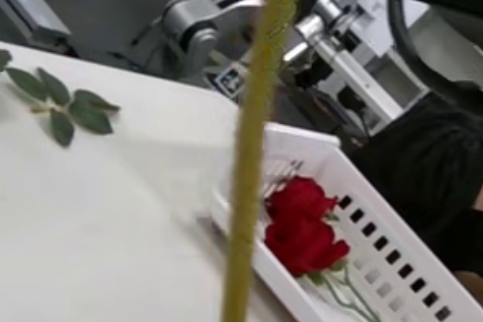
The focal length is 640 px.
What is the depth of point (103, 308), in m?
0.456
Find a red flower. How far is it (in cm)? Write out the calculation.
Position in the image: (302, 244)
Edges: (282, 217), (327, 269)
Size in the image = √((327 - 282)² + (269 - 217)²) = 69 px
Actual size ≈ 7.8 cm
Depth = focal length × actual size / size in the image = 640 × 7.8 / 69 = 72.3 cm
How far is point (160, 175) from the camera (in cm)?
68.3
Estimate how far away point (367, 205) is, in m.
0.878
